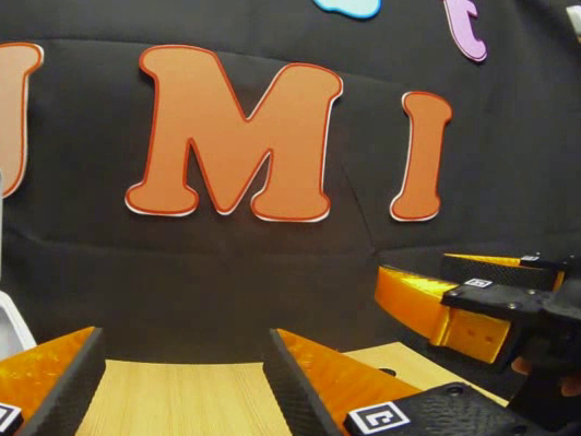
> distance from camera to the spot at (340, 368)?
12.0 cm.
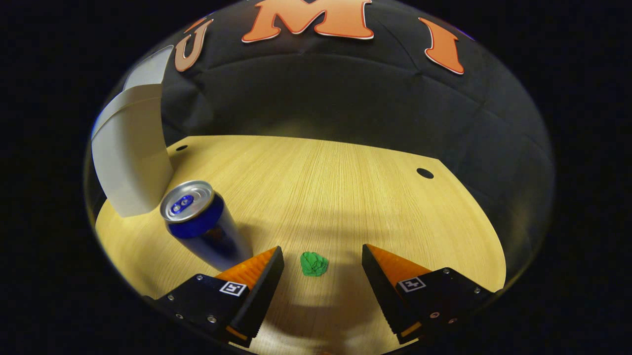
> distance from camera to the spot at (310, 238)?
19.9 cm.
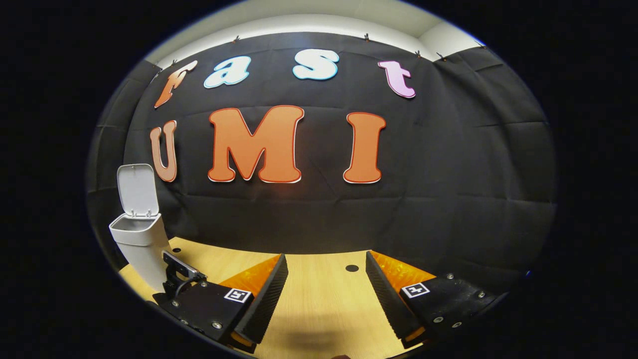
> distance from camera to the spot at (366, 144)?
55.7 cm.
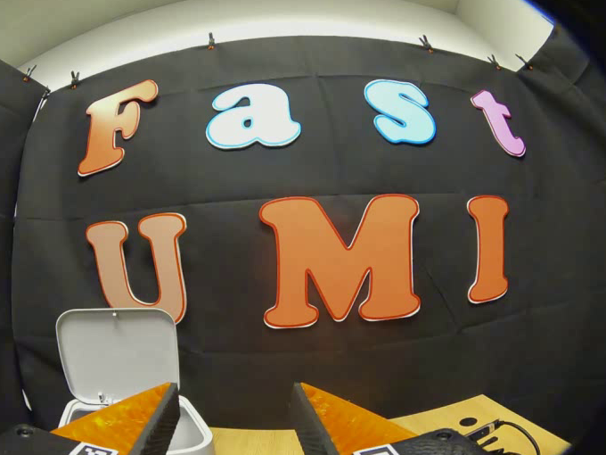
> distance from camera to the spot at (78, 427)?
5.8 cm.
